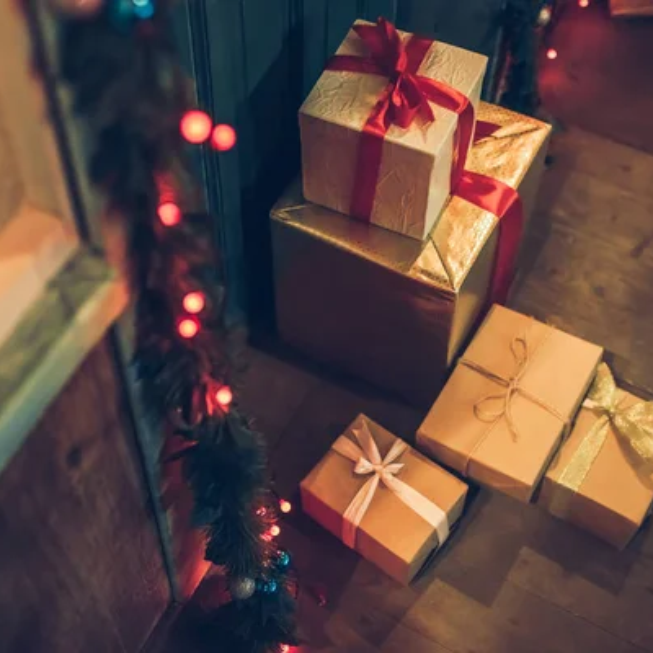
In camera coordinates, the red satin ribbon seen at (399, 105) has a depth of 178 centimetres.
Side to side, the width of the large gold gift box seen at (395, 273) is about 30 centimetres.
